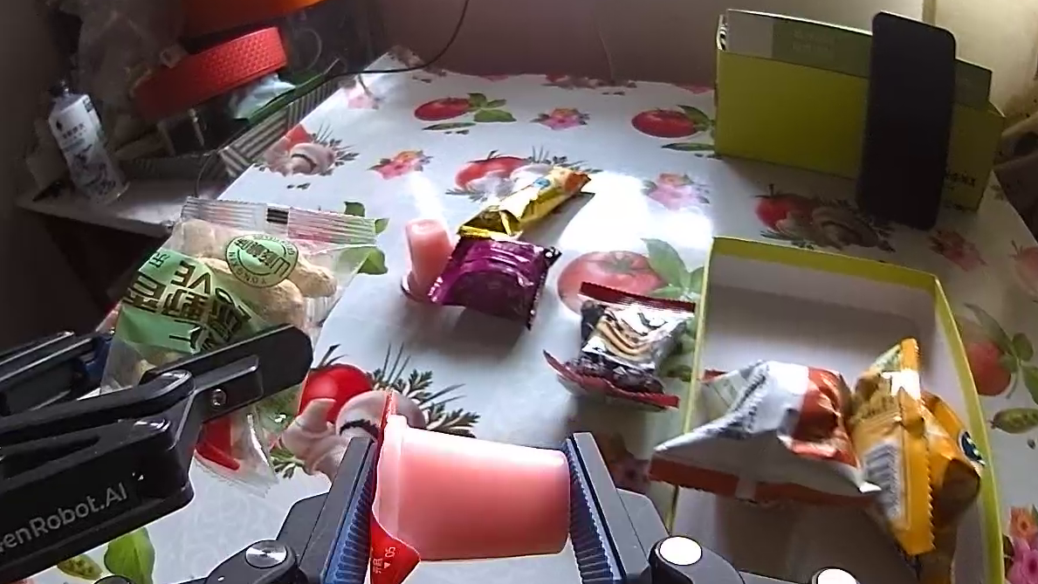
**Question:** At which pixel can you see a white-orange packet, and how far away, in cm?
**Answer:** (767, 424), 16.4 cm

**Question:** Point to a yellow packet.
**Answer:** (906, 450)

